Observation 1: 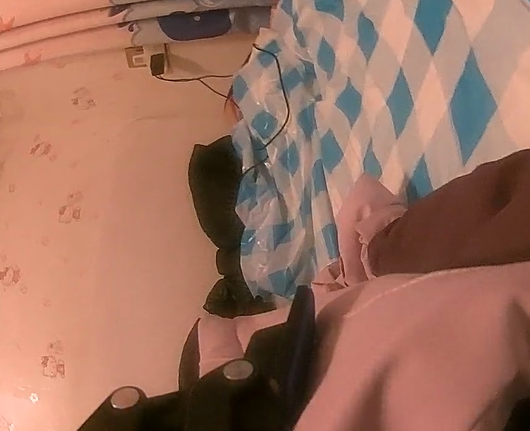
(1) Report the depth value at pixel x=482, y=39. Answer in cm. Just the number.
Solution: 18.1
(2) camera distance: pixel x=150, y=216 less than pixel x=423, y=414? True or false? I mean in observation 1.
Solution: false
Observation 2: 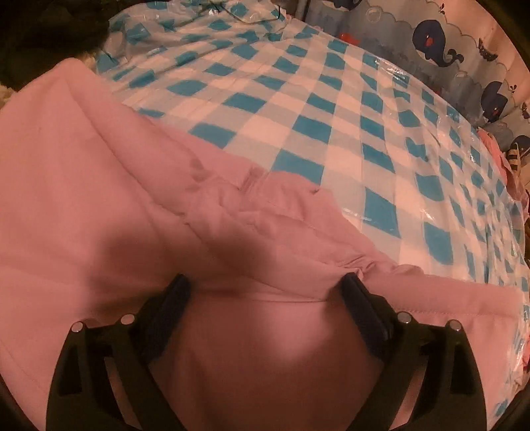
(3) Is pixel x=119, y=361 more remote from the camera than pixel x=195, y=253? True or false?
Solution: false
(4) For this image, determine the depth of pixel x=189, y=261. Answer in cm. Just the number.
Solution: 11.3
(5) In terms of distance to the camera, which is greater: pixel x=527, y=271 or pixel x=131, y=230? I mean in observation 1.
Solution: pixel x=131, y=230
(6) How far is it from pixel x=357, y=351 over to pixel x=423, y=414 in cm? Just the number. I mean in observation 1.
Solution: 1.9
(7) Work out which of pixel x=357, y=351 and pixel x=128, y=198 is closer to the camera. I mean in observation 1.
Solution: pixel x=357, y=351
